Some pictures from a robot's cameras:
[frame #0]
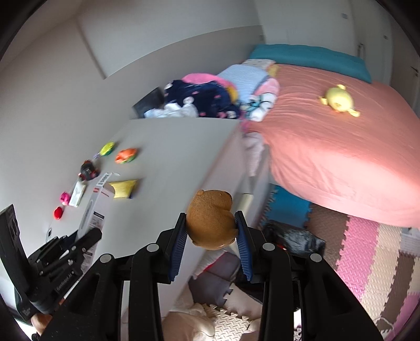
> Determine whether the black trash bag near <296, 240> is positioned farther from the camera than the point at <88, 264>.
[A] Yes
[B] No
[A]
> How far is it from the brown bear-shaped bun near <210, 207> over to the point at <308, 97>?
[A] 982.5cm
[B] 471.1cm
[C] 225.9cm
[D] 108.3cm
[D]
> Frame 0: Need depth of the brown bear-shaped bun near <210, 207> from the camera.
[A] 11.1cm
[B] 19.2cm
[A]
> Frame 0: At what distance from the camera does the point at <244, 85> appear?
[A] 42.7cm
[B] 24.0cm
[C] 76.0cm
[C]
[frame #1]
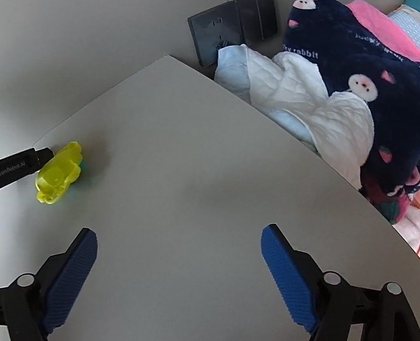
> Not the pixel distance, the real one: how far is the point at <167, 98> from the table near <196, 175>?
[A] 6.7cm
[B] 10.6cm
[B]
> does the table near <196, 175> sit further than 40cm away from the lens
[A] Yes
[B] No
[B]
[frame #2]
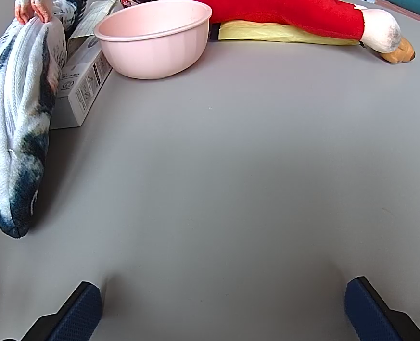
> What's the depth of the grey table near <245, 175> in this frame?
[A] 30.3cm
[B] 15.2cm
[B]
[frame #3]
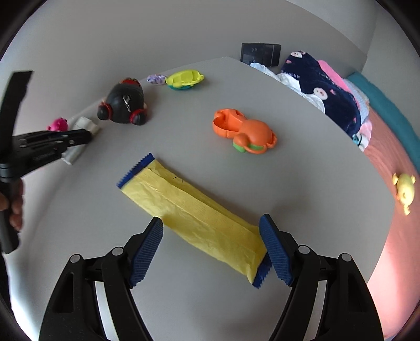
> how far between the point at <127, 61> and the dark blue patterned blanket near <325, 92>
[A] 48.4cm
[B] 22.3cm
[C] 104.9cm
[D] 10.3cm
[A]
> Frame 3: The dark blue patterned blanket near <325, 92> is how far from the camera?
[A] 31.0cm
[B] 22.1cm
[A]
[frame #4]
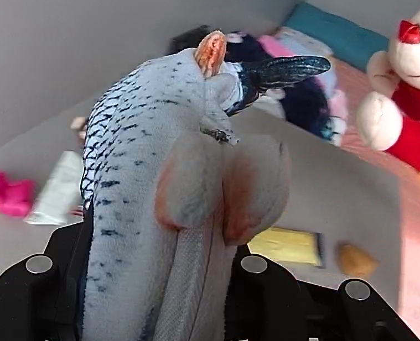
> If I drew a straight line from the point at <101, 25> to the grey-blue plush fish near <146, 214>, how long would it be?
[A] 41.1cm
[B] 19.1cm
[A]
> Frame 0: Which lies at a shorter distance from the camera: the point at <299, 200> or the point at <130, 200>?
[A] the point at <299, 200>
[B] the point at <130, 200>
[B]
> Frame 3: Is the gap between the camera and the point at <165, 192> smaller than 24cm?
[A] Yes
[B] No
[A]
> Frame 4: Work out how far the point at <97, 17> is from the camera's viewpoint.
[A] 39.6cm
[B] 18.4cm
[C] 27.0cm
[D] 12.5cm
[A]
